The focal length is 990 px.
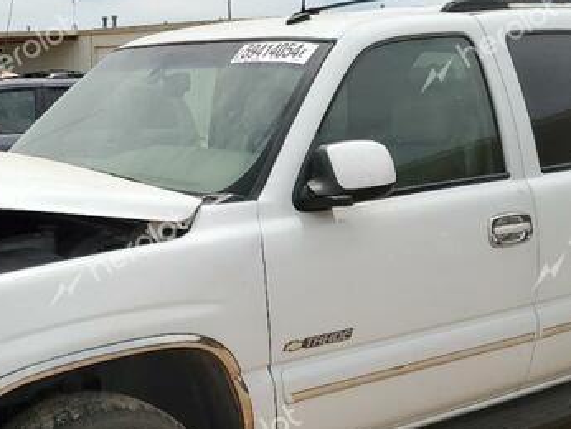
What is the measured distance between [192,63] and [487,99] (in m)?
1.12

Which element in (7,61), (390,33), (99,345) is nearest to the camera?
(99,345)

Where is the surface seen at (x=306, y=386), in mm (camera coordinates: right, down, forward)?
(67, 558, 3181)

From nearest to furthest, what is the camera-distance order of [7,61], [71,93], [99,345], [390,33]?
1. [99,345]
2. [390,33]
3. [71,93]
4. [7,61]

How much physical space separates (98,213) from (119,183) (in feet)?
1.23

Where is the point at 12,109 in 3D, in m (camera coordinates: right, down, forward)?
(-3.02, -1.15, 11.04)

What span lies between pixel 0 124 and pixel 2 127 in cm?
5

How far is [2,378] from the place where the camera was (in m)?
2.55

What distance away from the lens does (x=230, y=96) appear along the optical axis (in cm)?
355

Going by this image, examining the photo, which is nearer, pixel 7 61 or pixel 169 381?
pixel 169 381

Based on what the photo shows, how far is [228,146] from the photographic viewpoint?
3372 millimetres

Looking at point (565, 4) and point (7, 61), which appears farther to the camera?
point (7, 61)

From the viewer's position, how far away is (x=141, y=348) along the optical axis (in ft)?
9.19

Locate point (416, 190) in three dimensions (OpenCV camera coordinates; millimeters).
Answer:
(456, -80, 3521)

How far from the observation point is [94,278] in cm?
274

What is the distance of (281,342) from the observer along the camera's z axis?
3.10 metres

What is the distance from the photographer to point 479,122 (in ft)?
12.5

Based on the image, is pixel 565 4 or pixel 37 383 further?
pixel 565 4

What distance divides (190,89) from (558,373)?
191 cm

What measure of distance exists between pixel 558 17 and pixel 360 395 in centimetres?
190

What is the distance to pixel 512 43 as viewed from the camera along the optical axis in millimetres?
3996

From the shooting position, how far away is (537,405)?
4.08 meters

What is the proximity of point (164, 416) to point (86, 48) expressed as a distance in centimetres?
3054
